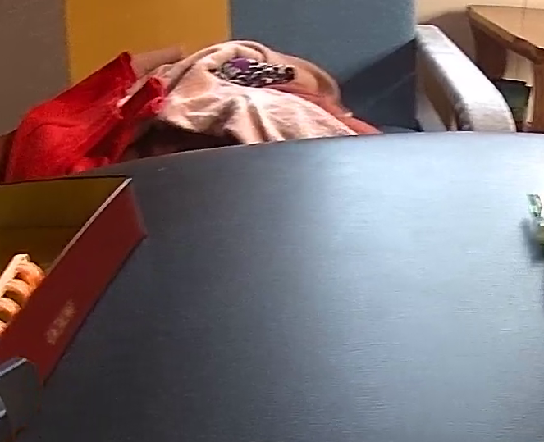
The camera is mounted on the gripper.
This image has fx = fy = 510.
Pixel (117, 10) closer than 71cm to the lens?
nope

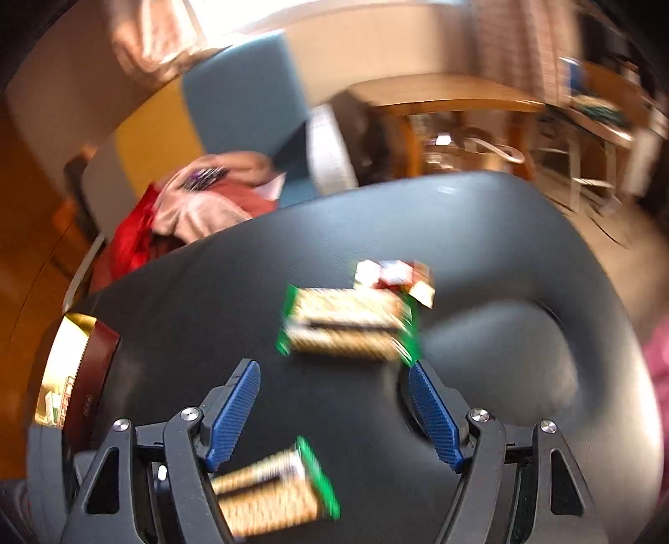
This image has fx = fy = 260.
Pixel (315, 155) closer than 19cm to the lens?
nope

